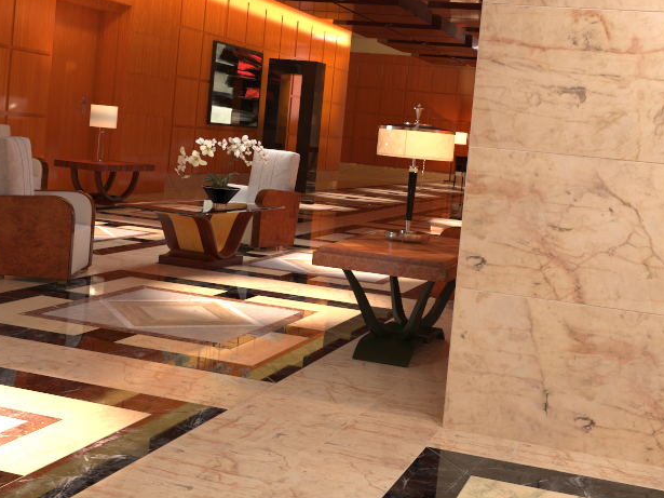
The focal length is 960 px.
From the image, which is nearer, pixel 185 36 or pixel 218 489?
pixel 218 489

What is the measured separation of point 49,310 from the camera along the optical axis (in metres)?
5.81

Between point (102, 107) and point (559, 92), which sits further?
point (102, 107)

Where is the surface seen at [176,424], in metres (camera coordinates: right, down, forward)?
(-0.61, 0.69, 3.90)

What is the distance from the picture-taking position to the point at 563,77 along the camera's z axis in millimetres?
3807

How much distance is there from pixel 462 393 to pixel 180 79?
12.3m

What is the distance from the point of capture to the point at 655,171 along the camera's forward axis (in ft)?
12.2

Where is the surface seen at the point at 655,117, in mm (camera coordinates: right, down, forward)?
(1282, -519, 3699)

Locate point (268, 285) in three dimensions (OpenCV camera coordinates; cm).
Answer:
(-48, 27, 733)

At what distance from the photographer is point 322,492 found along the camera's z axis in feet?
10.8

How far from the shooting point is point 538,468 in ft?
12.1

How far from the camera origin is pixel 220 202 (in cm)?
814

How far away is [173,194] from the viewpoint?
1497cm

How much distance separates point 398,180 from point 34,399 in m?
22.7

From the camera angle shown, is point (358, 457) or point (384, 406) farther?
point (384, 406)

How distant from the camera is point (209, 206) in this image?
8.01 meters

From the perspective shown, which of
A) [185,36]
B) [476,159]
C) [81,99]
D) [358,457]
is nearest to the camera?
[358,457]

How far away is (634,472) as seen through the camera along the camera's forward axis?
3.73 meters

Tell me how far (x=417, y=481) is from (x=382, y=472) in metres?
0.14

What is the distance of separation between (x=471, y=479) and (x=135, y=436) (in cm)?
126

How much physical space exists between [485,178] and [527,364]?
2.58 feet

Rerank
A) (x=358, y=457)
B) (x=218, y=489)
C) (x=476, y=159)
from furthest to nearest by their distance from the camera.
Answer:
(x=476, y=159) → (x=358, y=457) → (x=218, y=489)

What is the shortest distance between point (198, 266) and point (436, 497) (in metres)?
4.82
